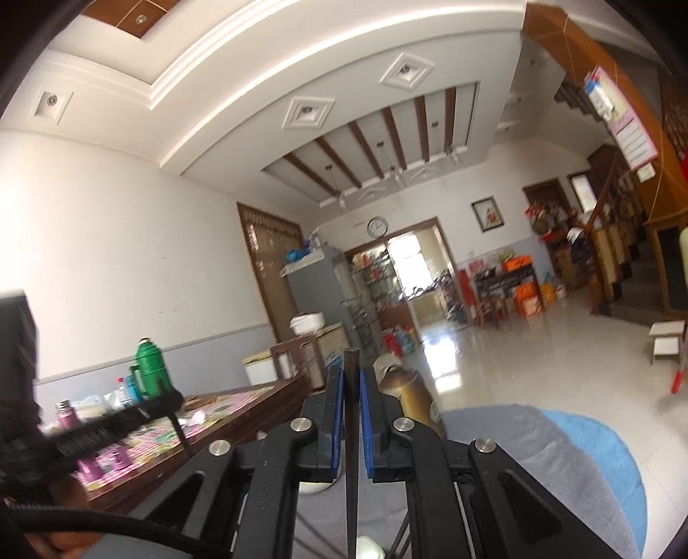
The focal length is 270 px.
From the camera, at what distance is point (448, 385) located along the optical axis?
2266 millimetres

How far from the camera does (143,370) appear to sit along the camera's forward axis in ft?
2.431

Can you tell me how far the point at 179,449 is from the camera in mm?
470

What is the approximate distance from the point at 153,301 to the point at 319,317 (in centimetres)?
152.6

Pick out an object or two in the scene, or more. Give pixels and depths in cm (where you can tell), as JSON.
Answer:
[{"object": "grey cloth", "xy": [538, 452], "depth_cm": 35.5}, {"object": "white spoon", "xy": [368, 546]}]

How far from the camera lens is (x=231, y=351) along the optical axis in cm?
204.4

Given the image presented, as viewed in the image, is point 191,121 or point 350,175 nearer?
point 191,121

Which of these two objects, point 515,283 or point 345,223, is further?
point 345,223

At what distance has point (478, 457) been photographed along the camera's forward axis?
0.198 ft

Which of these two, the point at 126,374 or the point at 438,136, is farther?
the point at 438,136

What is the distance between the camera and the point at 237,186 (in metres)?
2.622

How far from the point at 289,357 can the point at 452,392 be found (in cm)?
141.6

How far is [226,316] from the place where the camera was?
2.122 m

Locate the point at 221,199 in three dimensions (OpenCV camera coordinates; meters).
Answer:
(-1.380, -1.128, 2.483)

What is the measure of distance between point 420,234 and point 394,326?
1.746 meters

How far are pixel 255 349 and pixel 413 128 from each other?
3088 millimetres

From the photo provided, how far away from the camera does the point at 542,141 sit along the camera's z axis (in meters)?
3.367

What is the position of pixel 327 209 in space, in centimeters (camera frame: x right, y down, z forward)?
(-35.9, -158.9, 428.0)
